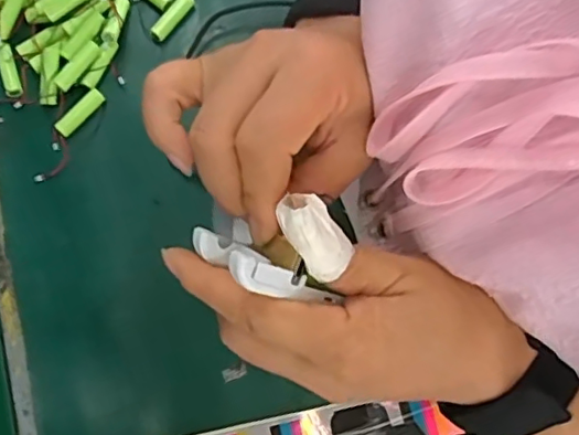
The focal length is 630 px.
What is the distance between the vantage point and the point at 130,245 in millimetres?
542

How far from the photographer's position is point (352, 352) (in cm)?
23.1

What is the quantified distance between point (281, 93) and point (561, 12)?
99mm

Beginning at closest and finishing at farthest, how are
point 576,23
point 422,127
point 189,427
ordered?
point 576,23 → point 422,127 → point 189,427

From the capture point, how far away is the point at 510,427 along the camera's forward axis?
0.269 m

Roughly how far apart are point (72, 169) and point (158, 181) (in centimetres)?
7.5

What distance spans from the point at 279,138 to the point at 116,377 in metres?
0.360

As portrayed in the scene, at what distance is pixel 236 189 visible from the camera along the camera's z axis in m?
0.247

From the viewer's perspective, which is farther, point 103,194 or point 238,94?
point 103,194

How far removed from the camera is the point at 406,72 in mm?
246

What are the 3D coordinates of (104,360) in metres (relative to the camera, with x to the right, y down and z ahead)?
(-0.155, 0.120, 0.525)

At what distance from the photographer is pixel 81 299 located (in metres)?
0.531

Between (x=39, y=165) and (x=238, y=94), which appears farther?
(x=39, y=165)

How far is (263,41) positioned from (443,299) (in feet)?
0.393

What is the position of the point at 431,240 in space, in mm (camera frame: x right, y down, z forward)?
(58, 9, 261)

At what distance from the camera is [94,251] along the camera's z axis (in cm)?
53.7

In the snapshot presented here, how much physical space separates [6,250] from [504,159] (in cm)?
44.7

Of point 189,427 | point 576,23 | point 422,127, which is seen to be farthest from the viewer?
point 189,427

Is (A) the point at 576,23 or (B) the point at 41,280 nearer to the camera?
(A) the point at 576,23

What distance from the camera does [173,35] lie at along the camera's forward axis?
1.876 feet

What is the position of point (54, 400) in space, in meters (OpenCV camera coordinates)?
(-0.191, 0.149, 0.508)

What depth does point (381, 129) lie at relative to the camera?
26.1 cm

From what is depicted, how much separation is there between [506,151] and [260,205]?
0.293ft
